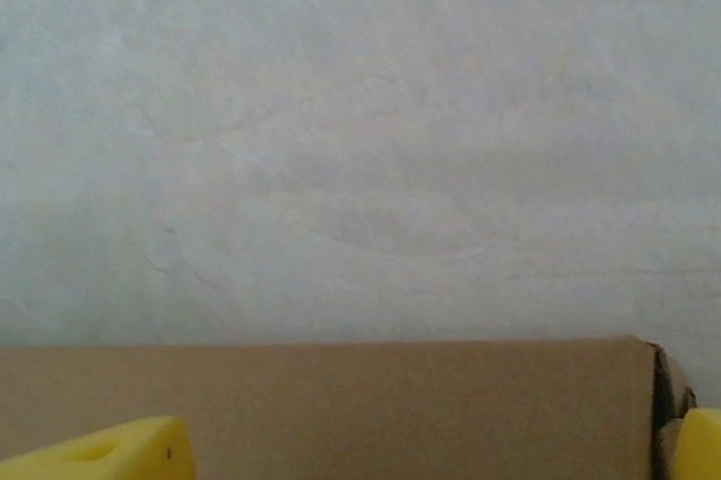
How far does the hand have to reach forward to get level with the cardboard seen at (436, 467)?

0.6 in

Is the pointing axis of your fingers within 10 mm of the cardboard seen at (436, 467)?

Nope

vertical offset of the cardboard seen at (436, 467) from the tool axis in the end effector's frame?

Down 0.8 in

